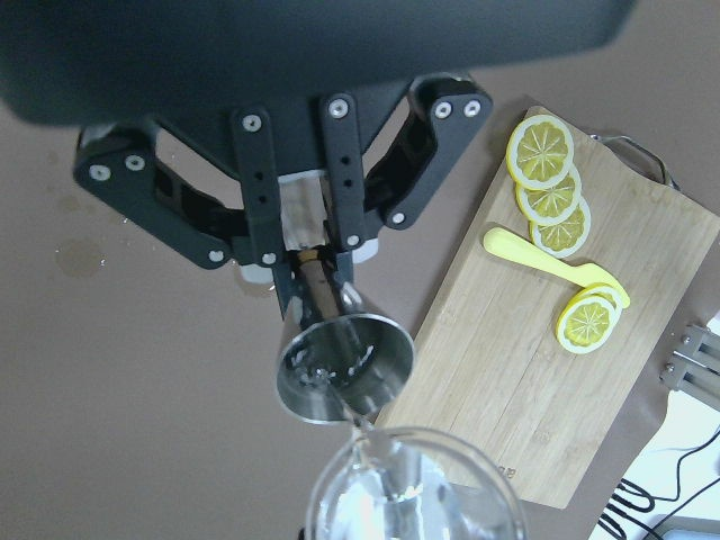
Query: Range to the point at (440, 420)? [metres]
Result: 0.466 metres
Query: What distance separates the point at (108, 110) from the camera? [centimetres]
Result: 6.0 centimetres
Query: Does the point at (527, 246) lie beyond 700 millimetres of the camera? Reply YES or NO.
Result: NO
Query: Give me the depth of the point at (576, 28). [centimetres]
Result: 6.9 centimetres
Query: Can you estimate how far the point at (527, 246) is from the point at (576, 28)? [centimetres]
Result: 37.8 centimetres
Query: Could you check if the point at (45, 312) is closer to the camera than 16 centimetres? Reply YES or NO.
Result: NO
